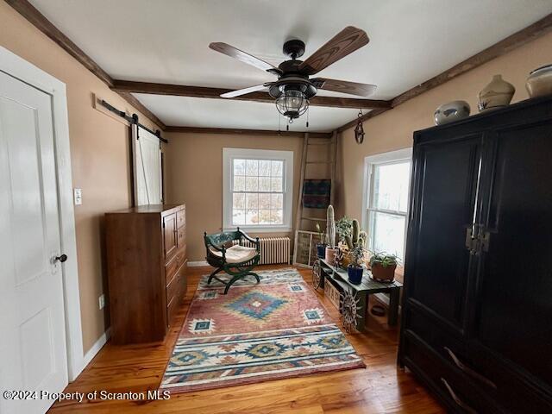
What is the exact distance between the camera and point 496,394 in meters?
1.18

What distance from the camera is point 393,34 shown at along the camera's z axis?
4.88ft

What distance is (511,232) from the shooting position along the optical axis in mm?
1115

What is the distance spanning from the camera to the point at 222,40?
61.9 inches

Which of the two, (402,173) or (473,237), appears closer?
(473,237)

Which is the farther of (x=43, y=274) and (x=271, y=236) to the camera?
(x=271, y=236)

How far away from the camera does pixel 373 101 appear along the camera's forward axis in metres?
2.62

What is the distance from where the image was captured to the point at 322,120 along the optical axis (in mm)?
3455

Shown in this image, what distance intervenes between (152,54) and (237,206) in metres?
2.68

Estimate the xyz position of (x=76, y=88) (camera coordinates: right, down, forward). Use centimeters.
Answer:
(-149, -89, 171)

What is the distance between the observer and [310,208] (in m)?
4.28

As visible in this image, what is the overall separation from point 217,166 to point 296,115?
8.73ft

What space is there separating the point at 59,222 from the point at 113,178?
835mm

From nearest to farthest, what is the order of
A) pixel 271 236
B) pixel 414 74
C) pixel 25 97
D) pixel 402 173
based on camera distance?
pixel 25 97 < pixel 414 74 < pixel 402 173 < pixel 271 236

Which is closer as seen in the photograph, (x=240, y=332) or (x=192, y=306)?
(x=240, y=332)

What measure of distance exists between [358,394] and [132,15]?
2829 mm

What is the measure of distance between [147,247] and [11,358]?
992 millimetres

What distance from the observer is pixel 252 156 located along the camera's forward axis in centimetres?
407

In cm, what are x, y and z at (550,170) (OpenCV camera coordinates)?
(116, -16, 97)

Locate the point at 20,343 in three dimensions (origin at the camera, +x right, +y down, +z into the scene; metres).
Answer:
(-1.38, 0.74, 1.24)

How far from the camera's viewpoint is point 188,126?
384 centimetres

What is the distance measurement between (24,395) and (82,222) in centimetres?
106

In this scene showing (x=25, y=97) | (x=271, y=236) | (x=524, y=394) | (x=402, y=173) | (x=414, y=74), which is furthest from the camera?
(x=271, y=236)
